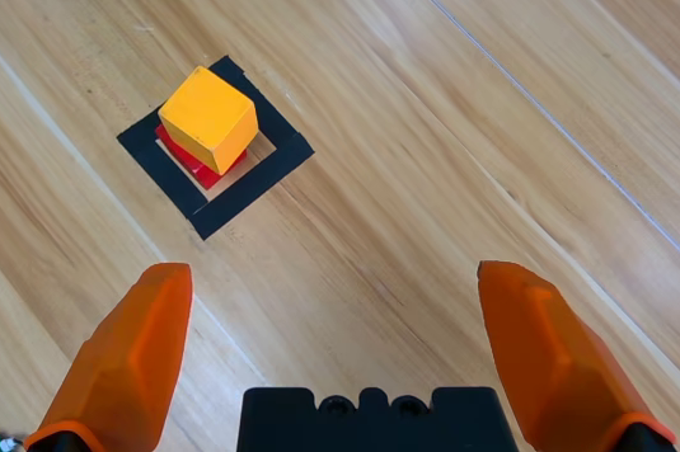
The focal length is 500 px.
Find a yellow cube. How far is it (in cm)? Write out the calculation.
Position in the image: (207, 117)
Opposite edges: (175, 91), (246, 147)
Apparent size = √((246 − 175)² + (147 − 91)²) = 90 px
Physical size ≈ 5.3 cm
Distance from the camera = focal length × physical size ÷ apparent size = 500 × 5.3 ÷ 90 = 29.4 cm
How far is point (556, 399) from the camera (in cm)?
10.3
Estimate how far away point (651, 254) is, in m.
0.358
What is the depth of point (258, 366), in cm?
33.5
